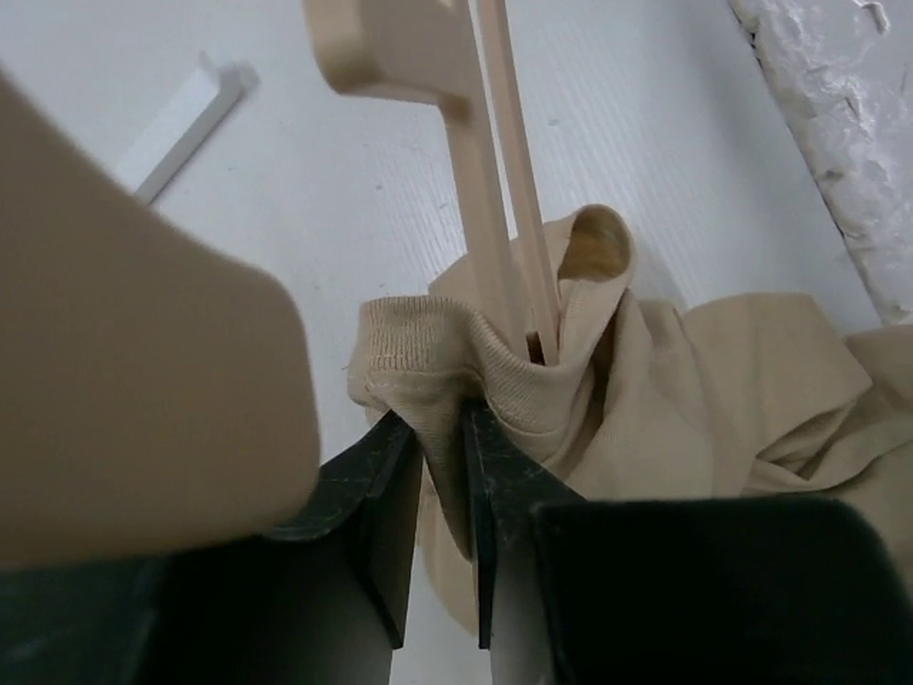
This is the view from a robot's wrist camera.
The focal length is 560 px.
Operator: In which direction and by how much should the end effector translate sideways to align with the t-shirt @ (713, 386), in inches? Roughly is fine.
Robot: 5 inches right.
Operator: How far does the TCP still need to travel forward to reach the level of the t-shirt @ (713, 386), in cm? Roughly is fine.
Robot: 7 centimetres.
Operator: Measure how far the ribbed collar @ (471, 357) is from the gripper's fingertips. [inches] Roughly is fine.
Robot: 1 inch.
